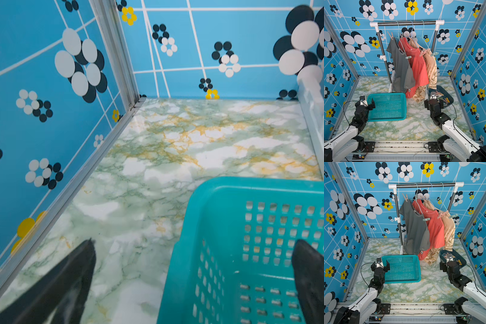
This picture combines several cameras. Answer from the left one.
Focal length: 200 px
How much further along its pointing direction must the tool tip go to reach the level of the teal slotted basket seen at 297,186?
~0.080 m
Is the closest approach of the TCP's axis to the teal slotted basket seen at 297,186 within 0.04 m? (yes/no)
No
